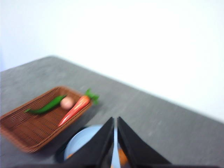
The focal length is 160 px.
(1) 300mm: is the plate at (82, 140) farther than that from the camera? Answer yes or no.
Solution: Yes
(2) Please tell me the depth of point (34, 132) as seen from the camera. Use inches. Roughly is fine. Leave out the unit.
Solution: 21
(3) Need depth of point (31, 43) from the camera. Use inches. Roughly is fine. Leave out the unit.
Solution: 45
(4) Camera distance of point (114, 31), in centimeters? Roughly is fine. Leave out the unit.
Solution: 82
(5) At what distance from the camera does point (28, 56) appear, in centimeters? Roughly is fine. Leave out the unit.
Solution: 124
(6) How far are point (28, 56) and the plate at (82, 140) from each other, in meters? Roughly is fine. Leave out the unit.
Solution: 0.99
